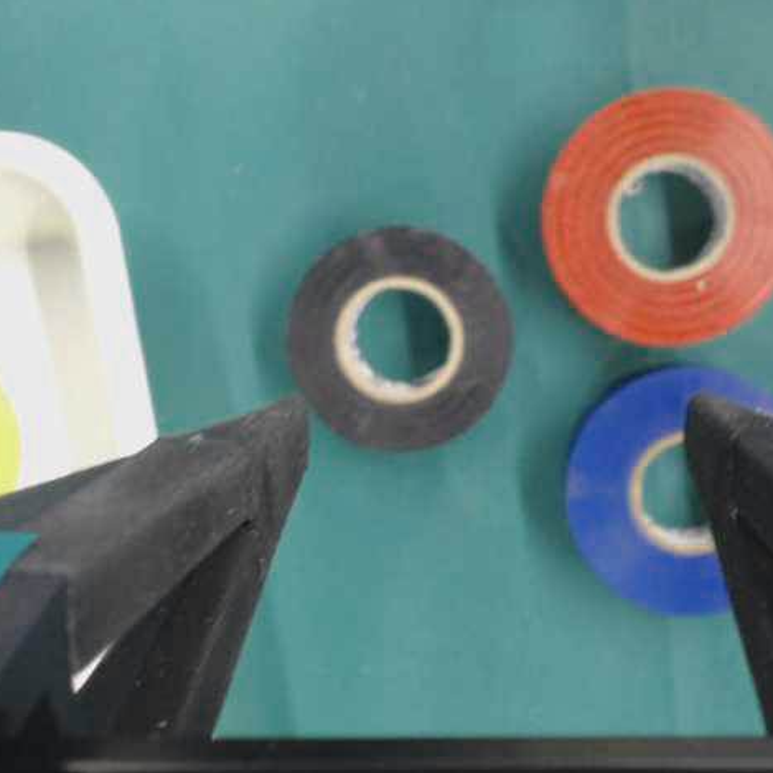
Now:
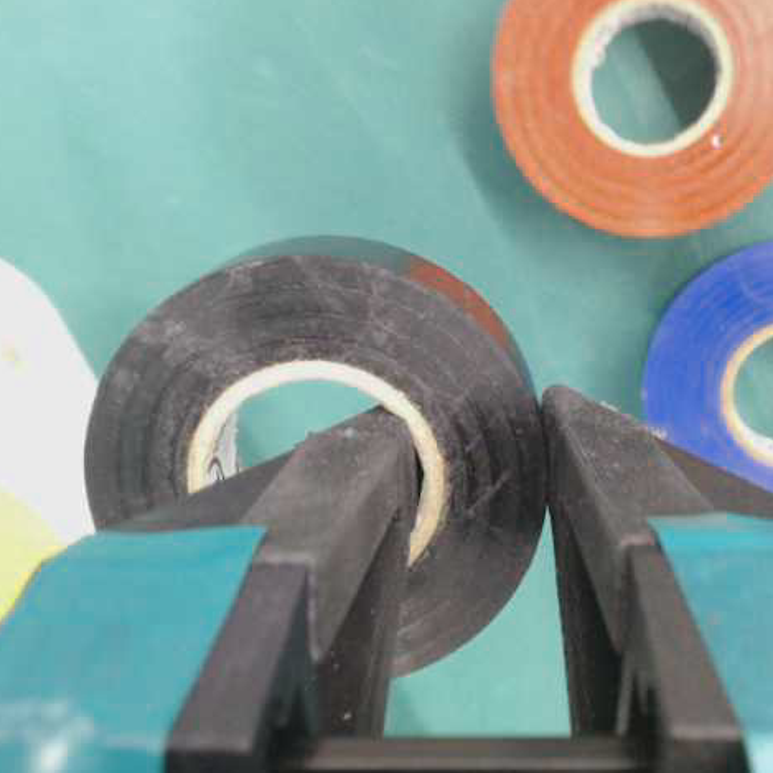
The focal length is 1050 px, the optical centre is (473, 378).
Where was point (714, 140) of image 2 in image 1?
[699, 284]
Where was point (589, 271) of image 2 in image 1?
[564, 348]
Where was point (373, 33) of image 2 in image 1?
[459, 102]
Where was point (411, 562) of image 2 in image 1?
moved
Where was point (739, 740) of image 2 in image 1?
on the gripper
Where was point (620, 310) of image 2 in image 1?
[578, 387]
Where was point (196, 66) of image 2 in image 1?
[304, 72]
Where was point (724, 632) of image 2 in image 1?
on the gripper
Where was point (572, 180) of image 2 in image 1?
[583, 276]
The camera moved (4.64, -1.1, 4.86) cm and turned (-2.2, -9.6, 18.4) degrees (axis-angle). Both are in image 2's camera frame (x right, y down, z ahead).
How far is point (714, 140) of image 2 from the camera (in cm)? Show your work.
Match in image 1: (699, 284)
Lens distortion: small
Corrected for the turn = (699, 284) rotated by (2.2, 9.6, -18.4) degrees = (839, 139)
Shift in x = 839 - 714 = 125 px
Pixels from centre = 839 - 473 = 366 px
Depth = (focal length * move right - pixels from centre * move ahead) / shift = (1050 * 4.64 - 366 * 4.86) / 125 = (4872 - 1778.76) / 125 = 3093.24 / 125 = 24.7 cm
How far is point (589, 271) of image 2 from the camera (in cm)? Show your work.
Match in image 1: (564, 348)
Lens distortion: small
Corrected for the turn = (564, 348) rotated by (2.2, 9.6, -18.4) degrees = (722, 250)
Shift in x = 722 - 589 = 133 px
Pixels from centre = 722 - 473 = 249 px
Depth = (focal length * move right - pixels from centre * move ahead) / shift = (1050 * 4.64 - 249 * 4.86) / 133 = (4872 - 1210.14) / 133 = 3661.86 / 133 = 27.5 cm
